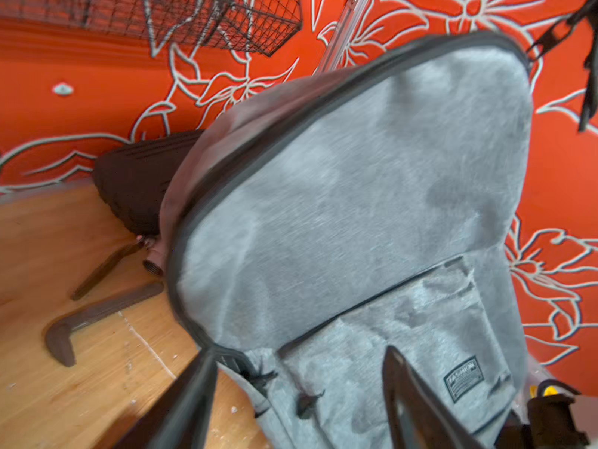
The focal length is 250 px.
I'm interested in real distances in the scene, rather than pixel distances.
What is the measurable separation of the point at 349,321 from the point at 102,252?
0.355m

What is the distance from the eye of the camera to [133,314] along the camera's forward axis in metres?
0.330

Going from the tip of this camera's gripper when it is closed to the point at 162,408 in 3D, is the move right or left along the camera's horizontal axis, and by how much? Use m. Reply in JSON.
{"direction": "left", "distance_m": 0.034}

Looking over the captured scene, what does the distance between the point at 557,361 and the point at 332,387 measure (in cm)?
73.2

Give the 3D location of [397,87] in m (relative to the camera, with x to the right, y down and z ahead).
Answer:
(0.049, -0.064, 0.124)

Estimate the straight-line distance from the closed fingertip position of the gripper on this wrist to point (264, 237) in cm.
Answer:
6.9

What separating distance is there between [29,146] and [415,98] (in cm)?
49.4

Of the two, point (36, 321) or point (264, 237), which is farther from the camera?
point (36, 321)

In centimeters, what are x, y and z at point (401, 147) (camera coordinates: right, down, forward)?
(6.1, -4.2, 14.8)

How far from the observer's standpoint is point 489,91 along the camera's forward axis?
0.457ft

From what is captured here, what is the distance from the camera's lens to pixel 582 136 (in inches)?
18.39

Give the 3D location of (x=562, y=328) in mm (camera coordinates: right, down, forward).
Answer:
(609, 225, 593)

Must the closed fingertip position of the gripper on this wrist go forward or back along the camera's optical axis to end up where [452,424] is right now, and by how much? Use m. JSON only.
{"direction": "back", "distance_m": 0.033}

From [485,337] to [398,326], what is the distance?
103mm

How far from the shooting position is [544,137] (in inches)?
19.62

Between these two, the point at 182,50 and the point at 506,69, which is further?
the point at 182,50

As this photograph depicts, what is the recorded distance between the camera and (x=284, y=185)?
0.441 feet

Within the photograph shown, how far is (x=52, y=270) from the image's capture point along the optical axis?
32.0cm

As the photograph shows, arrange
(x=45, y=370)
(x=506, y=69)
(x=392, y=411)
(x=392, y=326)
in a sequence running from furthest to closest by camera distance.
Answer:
(x=45, y=370) > (x=392, y=326) > (x=506, y=69) > (x=392, y=411)

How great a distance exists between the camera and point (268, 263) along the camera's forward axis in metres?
0.161

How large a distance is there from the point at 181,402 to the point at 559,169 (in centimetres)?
71.5

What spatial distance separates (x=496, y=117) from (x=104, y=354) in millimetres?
426

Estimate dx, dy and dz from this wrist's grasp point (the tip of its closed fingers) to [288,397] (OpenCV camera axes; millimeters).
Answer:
(-7, 91, 126)

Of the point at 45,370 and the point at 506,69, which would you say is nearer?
the point at 506,69

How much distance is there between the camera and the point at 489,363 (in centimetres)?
27.2

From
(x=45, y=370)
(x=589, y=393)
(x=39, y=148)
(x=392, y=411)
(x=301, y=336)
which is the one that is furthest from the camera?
(x=589, y=393)

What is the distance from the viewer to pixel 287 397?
221mm
